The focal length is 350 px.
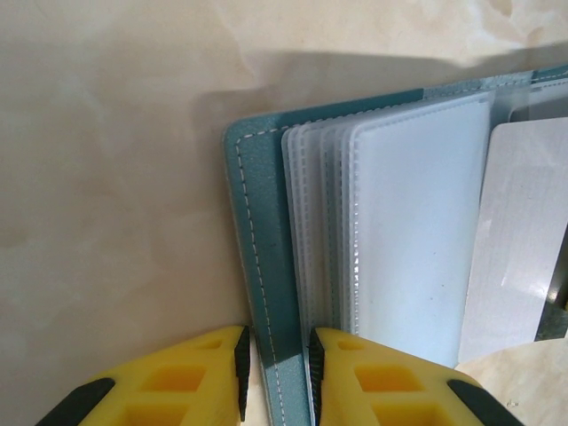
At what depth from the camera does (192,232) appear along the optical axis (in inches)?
3.15

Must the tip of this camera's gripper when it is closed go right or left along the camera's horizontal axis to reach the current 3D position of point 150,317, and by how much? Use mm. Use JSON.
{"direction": "left", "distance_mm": 31}

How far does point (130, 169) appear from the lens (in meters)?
0.071

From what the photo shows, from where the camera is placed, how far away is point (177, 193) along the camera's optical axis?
7.6 centimetres

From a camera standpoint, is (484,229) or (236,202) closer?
(236,202)

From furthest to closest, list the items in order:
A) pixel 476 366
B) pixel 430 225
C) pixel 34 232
pixel 476 366
pixel 430 225
pixel 34 232

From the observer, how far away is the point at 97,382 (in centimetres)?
6.2

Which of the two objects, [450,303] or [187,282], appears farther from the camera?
[450,303]

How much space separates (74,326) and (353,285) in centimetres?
6.2

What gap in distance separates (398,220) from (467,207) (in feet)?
0.091

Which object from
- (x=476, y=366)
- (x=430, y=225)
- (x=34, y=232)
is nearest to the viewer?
(x=34, y=232)

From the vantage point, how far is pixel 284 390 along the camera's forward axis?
0.323ft

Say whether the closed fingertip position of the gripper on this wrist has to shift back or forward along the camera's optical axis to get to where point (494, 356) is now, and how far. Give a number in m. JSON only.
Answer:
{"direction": "forward", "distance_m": 0.063}

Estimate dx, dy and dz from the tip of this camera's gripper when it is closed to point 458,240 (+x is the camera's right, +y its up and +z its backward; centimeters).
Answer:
(5.1, 2.7, -0.5)

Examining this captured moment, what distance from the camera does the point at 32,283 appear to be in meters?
0.068

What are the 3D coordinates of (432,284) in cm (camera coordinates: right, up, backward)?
(4.4, -1.9, -9.8)

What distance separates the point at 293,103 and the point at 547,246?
9.5 cm

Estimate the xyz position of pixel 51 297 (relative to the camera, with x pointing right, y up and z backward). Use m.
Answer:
(-0.046, -0.017, -0.071)

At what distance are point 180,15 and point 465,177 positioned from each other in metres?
0.079

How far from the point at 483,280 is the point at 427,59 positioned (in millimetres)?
69

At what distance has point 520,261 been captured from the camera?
0.111 meters

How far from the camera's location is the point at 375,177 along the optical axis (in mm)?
76

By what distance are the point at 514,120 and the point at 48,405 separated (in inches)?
5.43

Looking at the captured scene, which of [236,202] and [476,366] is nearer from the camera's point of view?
[236,202]

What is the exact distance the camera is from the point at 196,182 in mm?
78

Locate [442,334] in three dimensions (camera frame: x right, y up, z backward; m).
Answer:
(0.052, -0.037, -0.110)

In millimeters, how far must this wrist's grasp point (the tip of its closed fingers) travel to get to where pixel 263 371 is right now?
9
